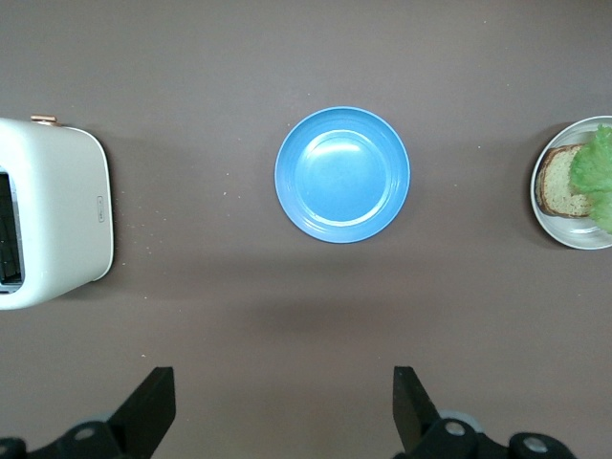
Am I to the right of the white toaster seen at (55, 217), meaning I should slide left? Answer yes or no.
yes

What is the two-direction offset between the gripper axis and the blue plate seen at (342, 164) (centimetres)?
You'd move 6 centimetres right and 13 centimetres up.

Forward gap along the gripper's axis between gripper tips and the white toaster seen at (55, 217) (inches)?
About 11 inches, forward only.

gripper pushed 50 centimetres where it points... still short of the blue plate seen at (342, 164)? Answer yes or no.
no

